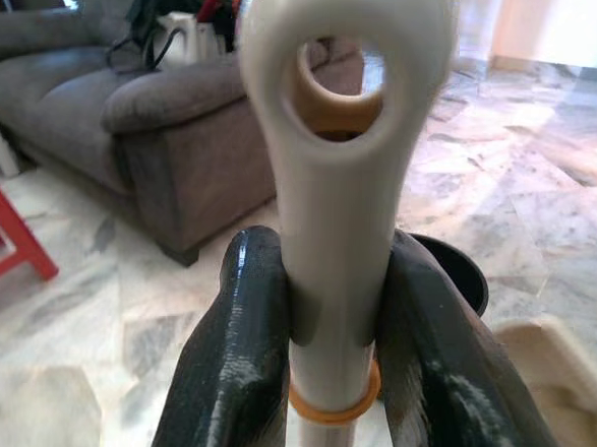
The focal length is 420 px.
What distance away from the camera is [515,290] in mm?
1131

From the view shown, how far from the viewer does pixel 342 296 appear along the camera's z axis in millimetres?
77

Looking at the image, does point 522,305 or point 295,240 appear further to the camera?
point 522,305

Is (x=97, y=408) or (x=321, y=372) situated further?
(x=97, y=408)

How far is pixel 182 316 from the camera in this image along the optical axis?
108.9 centimetres

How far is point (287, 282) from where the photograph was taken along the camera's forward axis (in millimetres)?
79

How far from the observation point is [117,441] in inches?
32.91

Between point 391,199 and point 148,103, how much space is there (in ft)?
3.074

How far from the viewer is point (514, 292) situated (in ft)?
3.685

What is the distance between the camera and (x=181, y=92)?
0.932 m

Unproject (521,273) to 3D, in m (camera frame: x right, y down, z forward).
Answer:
(0.632, 0.143, 1.180)

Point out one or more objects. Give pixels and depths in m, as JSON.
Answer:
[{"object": "pale broom handle", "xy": [341, 190], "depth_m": 0.063}]

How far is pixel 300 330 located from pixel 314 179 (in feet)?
0.121

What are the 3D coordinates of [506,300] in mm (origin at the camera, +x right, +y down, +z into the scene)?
(552, 203, 1099)

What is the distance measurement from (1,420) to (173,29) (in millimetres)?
1106

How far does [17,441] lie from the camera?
2.773 ft
